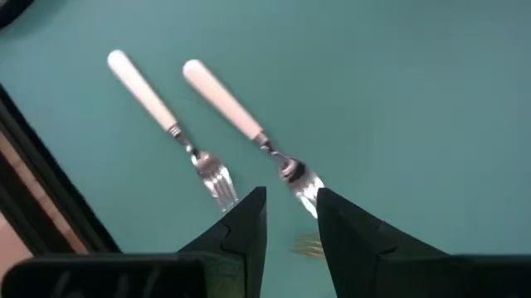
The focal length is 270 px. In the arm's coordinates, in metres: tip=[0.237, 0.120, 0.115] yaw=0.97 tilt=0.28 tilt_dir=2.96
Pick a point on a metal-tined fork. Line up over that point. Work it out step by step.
Metal-tined fork: at (212, 170)
Spot straight below the gripper: (296, 162)
Gap right in the picture ≈ -0.069 m
Gap up in the picture ≈ -0.007 m
Picture right, in the arm's axes = (cos(yaw), sin(yaw)) = (cos(0.97), sin(0.97)) = (0.565, 0.825)
Picture up, in the arm's axes = (-sin(yaw), cos(yaw)) = (-0.825, 0.565)
Move = gap right * picture right + gap up * picture up = -0.069 * (0.565, 0.825) + (-0.007) * (-0.825, 0.565) = (-0.033, -0.061) m
Target = tip + move = (0.237, 0.120) + (-0.033, -0.061) = (0.204, 0.059) m
Distance to move = sqrt((-0.033)^2 + (-0.061)^2) = 0.069 m
Lined up already (within 0.02 m)? 0.069 >= 0.02, so no
